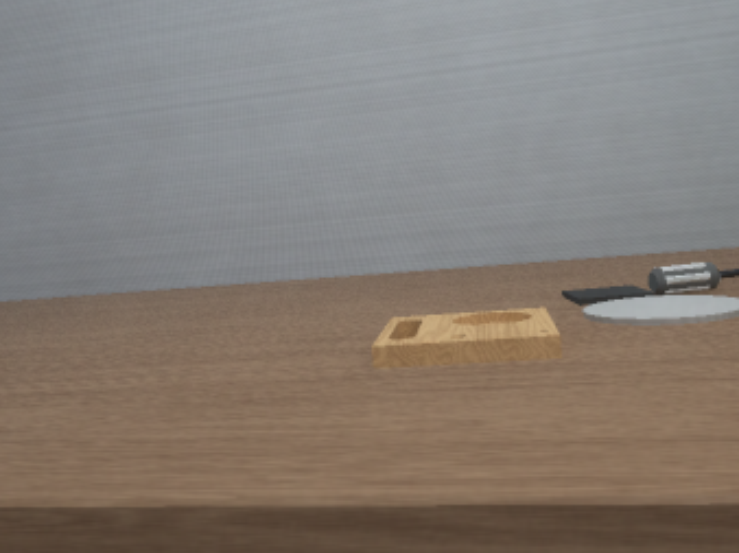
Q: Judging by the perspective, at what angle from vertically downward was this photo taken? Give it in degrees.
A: 85 deg
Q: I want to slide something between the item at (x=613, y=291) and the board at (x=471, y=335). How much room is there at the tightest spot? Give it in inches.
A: 3.5 inches
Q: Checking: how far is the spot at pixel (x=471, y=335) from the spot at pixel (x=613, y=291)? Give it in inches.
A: 8.7 inches
